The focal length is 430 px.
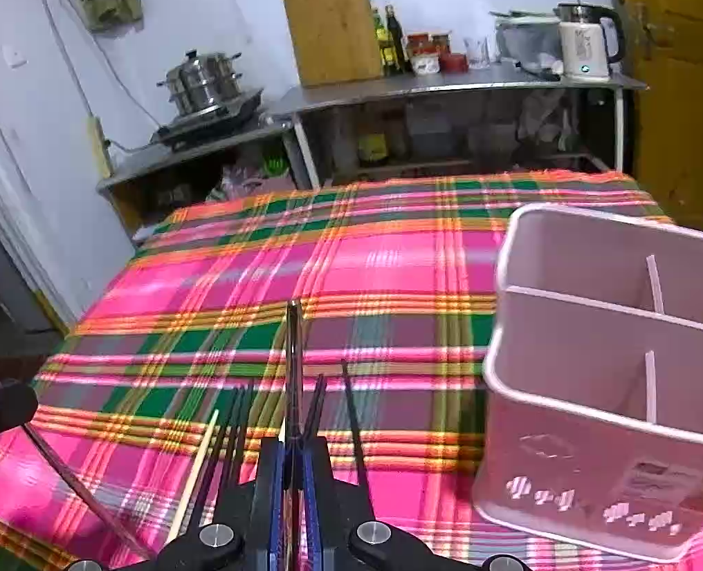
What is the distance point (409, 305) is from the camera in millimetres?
363

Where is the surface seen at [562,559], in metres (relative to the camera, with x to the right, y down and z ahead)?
(0.121, 0.139, 0.174)

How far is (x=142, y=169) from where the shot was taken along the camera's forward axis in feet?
4.169

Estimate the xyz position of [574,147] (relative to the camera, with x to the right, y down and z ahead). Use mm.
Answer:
(857, -542, 1407)

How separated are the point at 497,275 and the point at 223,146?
1.198 m

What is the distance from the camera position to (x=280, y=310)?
395 millimetres

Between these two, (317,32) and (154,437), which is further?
(317,32)

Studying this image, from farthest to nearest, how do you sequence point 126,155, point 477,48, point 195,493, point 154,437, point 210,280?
point 126,155 > point 477,48 > point 210,280 > point 154,437 > point 195,493

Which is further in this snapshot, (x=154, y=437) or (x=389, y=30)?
(x=389, y=30)

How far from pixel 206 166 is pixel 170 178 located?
0.157 m

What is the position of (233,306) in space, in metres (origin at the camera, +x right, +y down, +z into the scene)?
(-0.119, 0.020, 0.421)

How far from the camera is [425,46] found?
4.428ft

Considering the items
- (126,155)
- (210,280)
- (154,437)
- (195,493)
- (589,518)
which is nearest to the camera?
(589,518)

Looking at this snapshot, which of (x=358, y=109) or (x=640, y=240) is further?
(x=358, y=109)

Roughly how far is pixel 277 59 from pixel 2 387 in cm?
164.8

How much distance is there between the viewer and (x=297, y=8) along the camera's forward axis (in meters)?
1.335

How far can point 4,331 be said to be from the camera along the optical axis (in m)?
1.900

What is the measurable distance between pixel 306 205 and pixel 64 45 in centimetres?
130.2

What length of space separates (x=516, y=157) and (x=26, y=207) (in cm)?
162.1

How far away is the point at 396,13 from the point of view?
1.333m

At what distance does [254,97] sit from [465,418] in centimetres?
136.0

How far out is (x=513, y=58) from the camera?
51.11 inches

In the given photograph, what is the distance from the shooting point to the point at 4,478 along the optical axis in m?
0.274
